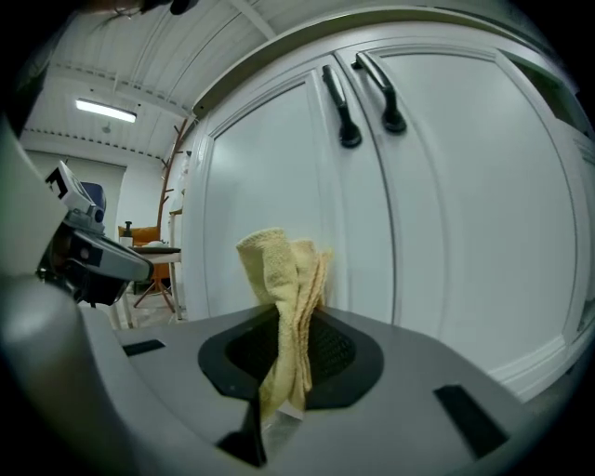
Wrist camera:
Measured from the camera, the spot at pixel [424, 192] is 0.076 metres away.
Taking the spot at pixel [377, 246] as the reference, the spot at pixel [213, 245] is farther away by 0.095 metres.
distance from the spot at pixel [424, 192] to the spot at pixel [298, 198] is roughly 0.100 metres
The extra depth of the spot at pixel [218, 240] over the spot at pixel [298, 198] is 0.056 metres.
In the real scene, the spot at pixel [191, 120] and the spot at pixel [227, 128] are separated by 2.963 metres, point to point.
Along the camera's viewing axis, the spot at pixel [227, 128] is 0.200 metres out.
